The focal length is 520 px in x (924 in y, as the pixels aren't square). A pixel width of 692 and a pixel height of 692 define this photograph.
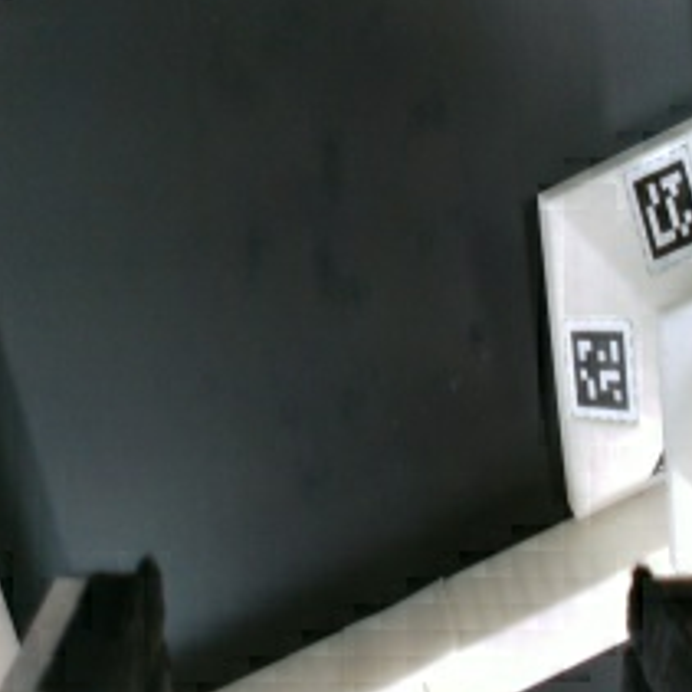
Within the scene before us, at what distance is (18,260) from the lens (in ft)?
0.732

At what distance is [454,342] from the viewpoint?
0.230 m

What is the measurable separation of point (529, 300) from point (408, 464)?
68 millimetres

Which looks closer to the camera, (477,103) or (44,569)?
(477,103)

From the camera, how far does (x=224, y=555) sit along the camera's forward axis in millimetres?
249

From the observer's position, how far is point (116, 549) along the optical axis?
24.8 centimetres

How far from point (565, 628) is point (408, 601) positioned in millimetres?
70

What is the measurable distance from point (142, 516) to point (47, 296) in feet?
0.224

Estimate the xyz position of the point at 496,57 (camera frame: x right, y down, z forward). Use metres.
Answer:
(0.061, -0.066, 0.208)

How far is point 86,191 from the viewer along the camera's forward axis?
0.218 meters

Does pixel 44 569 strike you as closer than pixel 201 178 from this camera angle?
No

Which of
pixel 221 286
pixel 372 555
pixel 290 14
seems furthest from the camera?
pixel 372 555

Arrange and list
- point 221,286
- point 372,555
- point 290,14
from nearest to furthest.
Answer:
point 290,14
point 221,286
point 372,555

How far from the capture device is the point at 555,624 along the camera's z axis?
0.714ft

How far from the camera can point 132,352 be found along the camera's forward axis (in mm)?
231

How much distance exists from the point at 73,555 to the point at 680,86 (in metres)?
0.293

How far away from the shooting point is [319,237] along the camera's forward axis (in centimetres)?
22.1

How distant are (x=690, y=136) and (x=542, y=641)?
131 millimetres

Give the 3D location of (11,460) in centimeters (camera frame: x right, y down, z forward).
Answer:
(-15.2, 2.9, 24.0)

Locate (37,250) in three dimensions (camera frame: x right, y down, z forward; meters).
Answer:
(-0.130, -0.023, 0.222)

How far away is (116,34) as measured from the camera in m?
0.206

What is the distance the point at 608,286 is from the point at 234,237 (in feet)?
0.505
